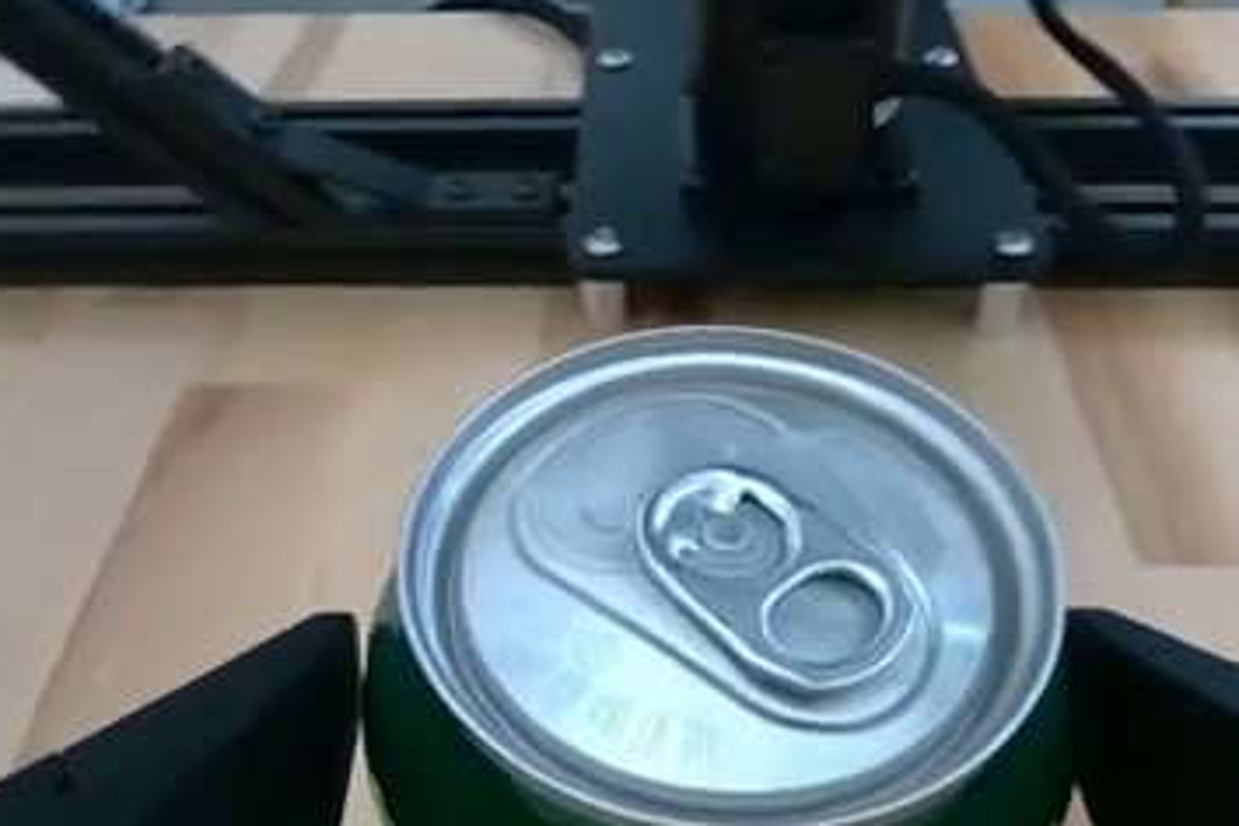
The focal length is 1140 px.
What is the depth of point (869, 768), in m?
0.080
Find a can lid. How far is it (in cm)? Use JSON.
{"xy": [736, 596], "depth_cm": 9.0}
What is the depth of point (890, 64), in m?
0.292
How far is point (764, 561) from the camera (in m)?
0.093
